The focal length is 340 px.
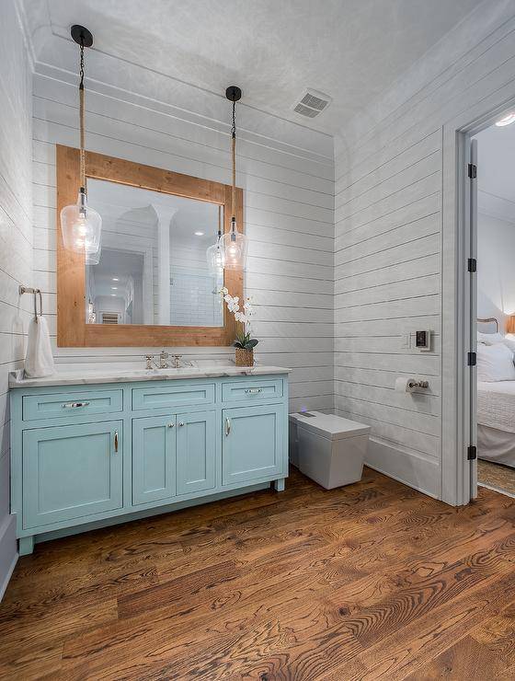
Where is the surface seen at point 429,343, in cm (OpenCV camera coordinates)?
(120, 2, 233)

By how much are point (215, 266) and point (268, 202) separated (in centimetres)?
81

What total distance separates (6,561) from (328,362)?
2.68 m

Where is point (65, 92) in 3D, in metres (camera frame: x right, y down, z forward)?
(-1.32, -1.70, 2.30)

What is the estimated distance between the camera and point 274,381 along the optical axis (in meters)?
2.43

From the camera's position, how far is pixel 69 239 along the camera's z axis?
2135 mm

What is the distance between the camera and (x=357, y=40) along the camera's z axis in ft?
7.02

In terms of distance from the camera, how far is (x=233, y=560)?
1692 millimetres

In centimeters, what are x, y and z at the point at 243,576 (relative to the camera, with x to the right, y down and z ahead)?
(-7, 111, 158)

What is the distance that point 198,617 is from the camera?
1.35 metres

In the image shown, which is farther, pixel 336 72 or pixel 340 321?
pixel 340 321

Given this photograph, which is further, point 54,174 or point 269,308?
point 269,308

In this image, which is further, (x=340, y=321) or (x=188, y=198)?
(x=340, y=321)

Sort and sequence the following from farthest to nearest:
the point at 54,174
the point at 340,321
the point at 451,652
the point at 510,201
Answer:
the point at 510,201, the point at 340,321, the point at 54,174, the point at 451,652

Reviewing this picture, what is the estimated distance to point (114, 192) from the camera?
247 centimetres

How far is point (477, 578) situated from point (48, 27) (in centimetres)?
377

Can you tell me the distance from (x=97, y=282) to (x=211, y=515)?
1.77 meters

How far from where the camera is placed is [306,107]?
8.96 feet

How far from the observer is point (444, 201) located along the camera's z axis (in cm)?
223

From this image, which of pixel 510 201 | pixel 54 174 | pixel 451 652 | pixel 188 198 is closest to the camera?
pixel 451 652

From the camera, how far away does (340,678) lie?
1.10m

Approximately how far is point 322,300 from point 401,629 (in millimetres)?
2503

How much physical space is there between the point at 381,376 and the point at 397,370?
18 centimetres
